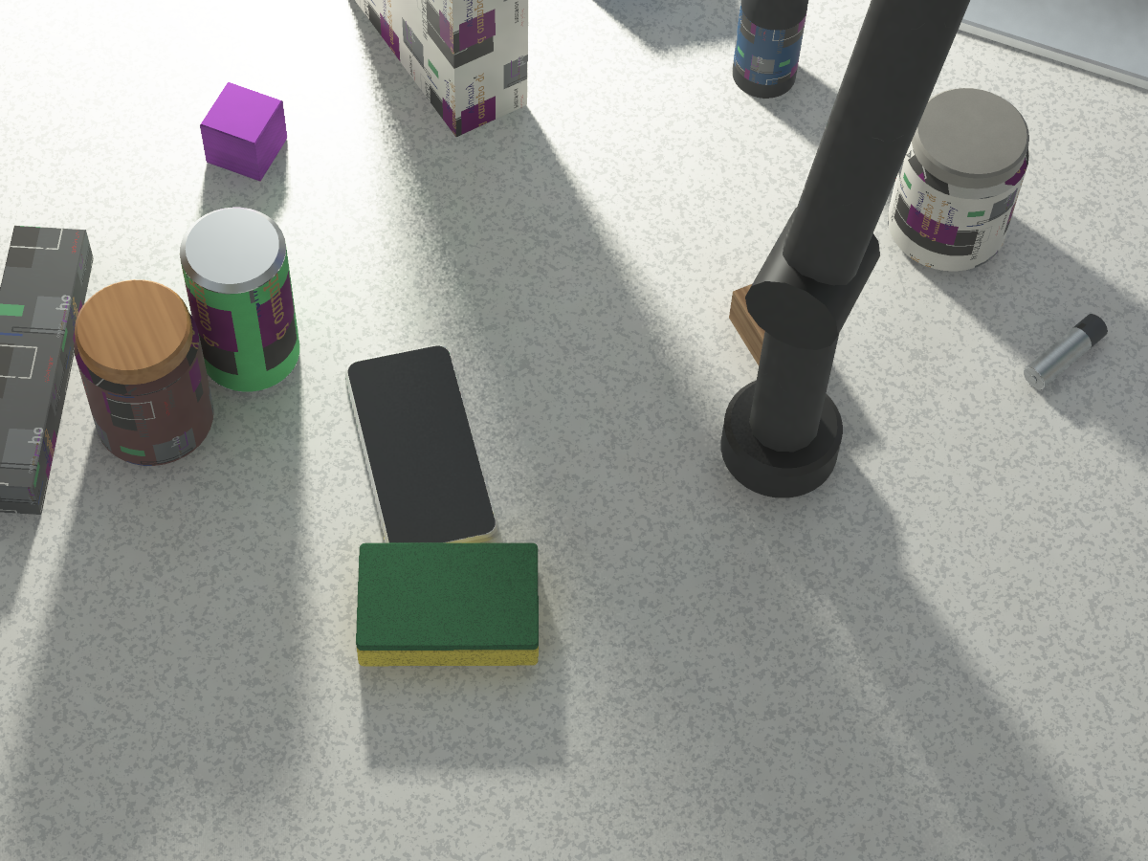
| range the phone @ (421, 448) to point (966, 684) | 0.38 m. |
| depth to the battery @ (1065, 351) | 1.52 m. |
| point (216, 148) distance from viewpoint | 1.59 m. |
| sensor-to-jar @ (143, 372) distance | 1.39 m. |
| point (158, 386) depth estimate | 1.40 m. |
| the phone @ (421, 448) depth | 1.48 m. |
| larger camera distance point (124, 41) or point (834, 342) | Point (124, 41). |
